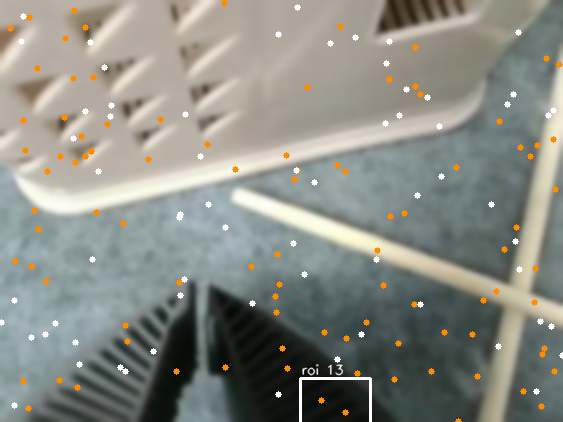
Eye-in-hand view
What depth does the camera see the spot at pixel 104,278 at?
about 160 millimeters
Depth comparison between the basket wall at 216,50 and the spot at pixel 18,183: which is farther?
the spot at pixel 18,183
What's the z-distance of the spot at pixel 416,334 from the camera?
about 157 millimeters
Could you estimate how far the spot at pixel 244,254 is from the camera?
about 163 millimeters
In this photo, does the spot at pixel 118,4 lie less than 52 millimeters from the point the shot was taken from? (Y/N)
N
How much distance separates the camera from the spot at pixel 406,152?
about 172 millimeters
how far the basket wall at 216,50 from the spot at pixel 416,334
about 94 millimeters
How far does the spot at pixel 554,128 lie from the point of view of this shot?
about 175 millimeters
